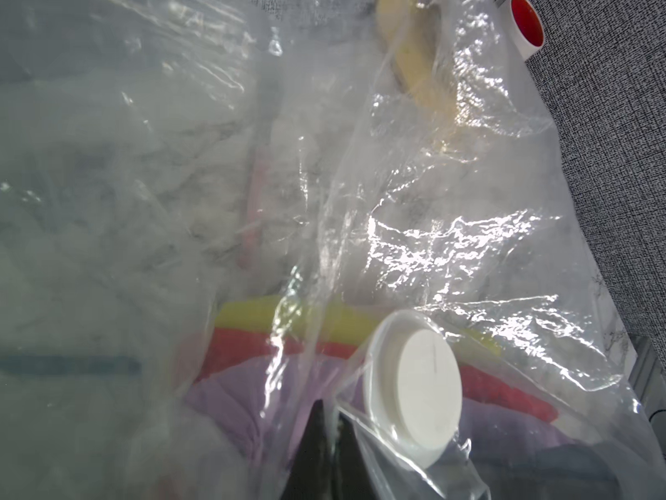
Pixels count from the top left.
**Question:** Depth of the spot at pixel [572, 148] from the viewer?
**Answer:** Approximately 0.595 m.

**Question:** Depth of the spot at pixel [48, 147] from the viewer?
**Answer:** Approximately 0.199 m.

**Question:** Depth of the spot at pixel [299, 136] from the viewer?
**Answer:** Approximately 0.298 m.

